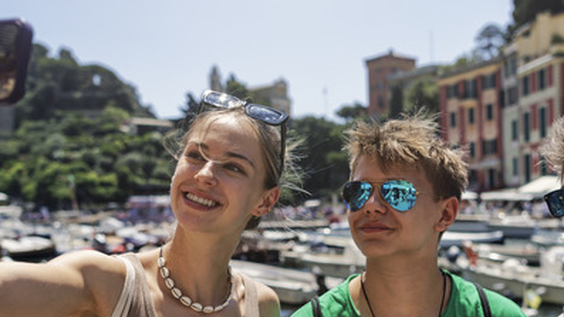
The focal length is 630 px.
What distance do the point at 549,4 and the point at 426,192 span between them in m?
56.6

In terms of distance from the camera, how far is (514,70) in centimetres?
4479

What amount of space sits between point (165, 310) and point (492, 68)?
48.2m

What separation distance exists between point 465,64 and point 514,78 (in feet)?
28.1

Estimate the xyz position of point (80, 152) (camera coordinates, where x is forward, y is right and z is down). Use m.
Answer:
(71.32, -22.36, -0.55)

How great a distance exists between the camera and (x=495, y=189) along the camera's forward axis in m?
46.1

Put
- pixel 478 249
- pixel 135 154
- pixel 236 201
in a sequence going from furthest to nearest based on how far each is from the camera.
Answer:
pixel 135 154 → pixel 478 249 → pixel 236 201

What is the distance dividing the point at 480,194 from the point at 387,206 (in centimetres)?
4252

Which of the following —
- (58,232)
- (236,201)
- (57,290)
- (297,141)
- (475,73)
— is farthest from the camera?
(475,73)

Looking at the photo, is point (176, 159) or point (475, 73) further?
point (475, 73)

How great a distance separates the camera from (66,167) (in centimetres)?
6448

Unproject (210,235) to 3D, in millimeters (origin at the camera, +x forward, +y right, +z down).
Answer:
(2131, -238, 260)

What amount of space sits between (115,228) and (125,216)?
50.2ft

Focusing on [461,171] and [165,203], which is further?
[165,203]

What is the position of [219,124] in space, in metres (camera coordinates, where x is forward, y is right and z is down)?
(2.21, -0.21, -0.12)

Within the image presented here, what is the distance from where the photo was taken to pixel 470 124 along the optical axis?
48.7 meters

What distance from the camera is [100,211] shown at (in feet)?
201

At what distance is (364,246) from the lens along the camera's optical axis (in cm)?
224

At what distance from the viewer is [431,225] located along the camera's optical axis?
89.2 inches

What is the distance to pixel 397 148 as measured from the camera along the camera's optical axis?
2266mm

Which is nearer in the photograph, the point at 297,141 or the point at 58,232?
the point at 297,141

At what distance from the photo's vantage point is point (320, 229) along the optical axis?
3832cm

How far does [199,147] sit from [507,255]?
82.9 ft
